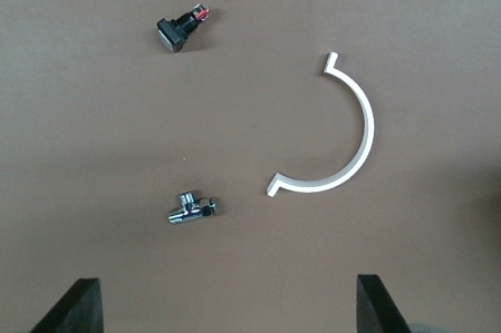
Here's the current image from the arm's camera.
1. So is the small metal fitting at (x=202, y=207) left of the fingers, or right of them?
Left.
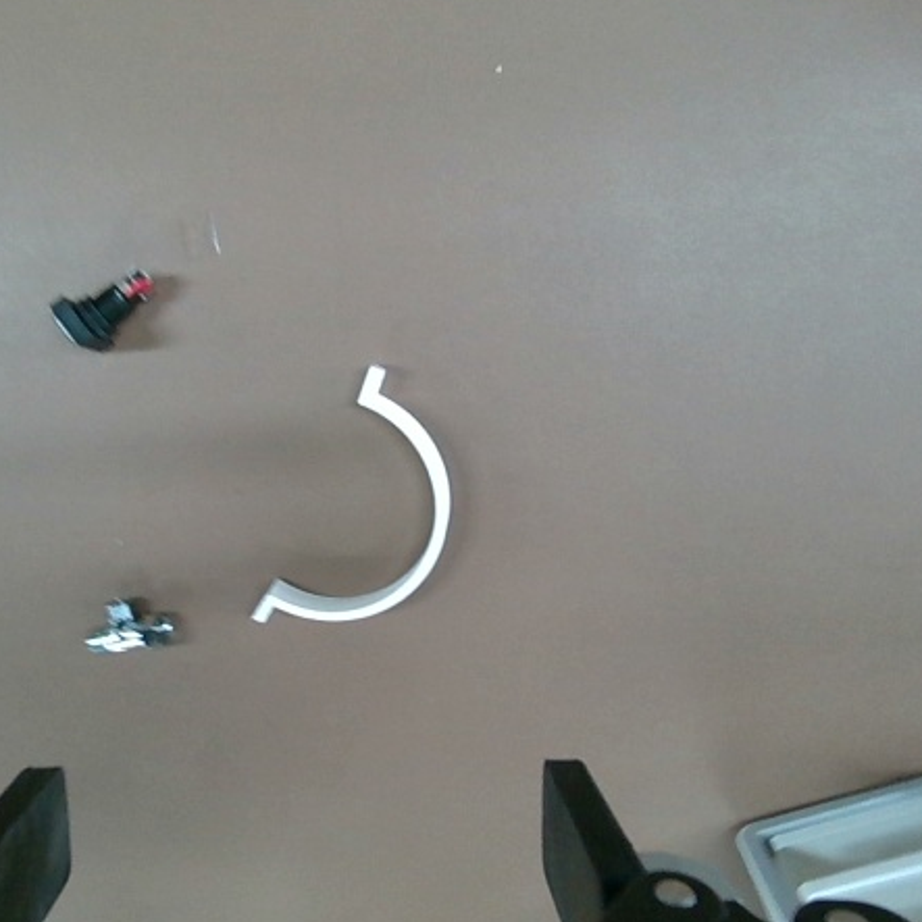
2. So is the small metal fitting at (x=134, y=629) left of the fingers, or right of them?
Left.
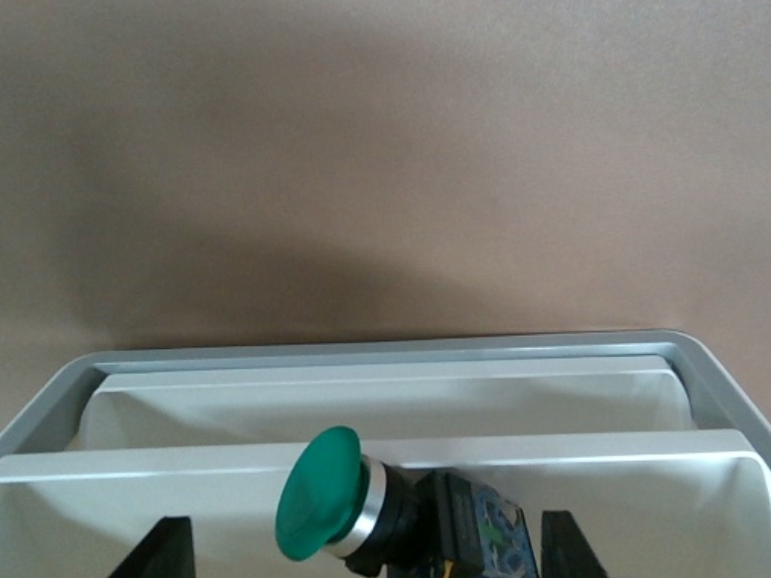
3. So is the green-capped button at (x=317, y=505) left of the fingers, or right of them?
Left.
